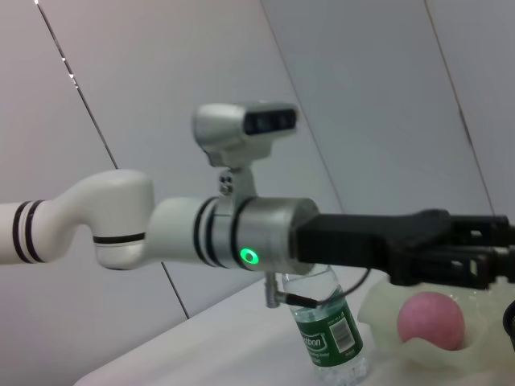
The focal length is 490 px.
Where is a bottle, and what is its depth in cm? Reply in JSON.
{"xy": [327, 329], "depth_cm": 49.9}
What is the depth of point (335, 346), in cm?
50.2
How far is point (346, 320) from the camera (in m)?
0.51
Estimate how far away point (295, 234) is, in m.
0.39
